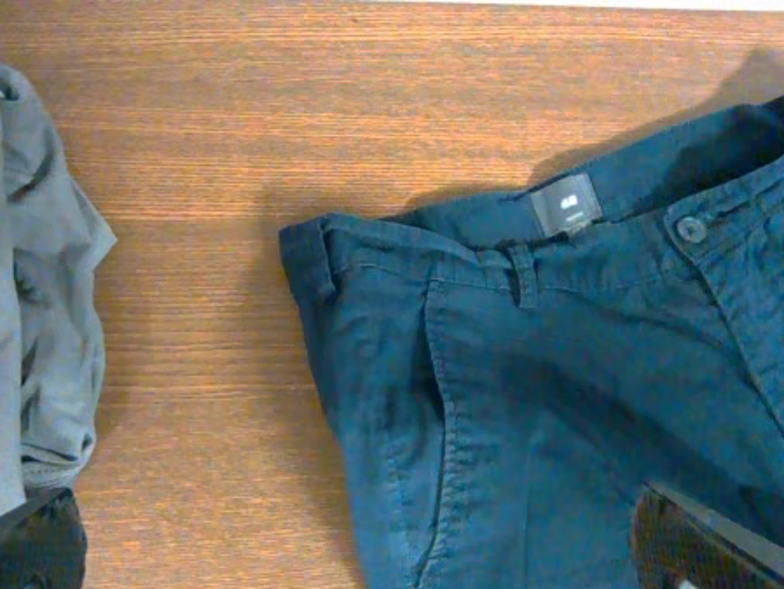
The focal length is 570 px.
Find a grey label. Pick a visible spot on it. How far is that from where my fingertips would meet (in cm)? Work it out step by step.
Where the fingertips would meet: pixel (356, 516), depth ≈ 9.5 cm
Grey label: pixel (566, 207), depth ≈ 34.5 cm
Ahead = object depth − fingertip depth = 34.5 − 9.5 = 25.0 cm
Right of the fingertips ≈ 12.6 cm
Down from the fingertips ≈ -10.0 cm
Distance = √(ahead² + right² + down²) = √(25.0² + 12.6² + (-10.0)²) = 29.7 cm
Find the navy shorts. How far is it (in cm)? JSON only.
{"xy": [671, 343], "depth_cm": 33.9}
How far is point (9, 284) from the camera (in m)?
0.252
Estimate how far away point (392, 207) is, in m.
0.349
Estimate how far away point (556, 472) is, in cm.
31.9
